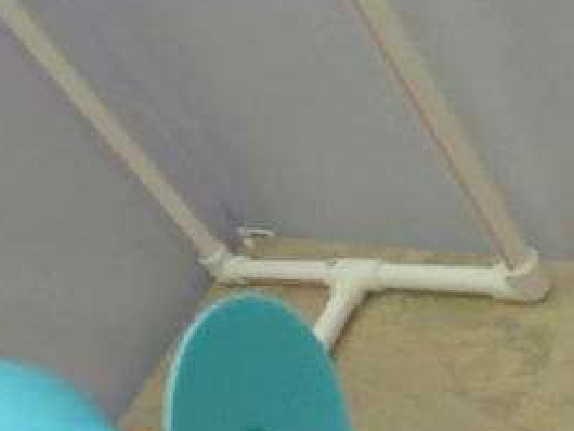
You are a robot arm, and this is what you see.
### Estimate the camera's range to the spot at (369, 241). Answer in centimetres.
104.1 centimeters

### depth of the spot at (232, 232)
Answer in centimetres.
115.4 centimeters

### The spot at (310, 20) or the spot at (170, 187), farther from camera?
The spot at (170, 187)

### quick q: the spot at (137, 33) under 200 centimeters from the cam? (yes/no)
Yes

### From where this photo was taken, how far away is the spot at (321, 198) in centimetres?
102.9 centimeters

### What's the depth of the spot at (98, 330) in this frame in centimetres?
104.5 centimeters

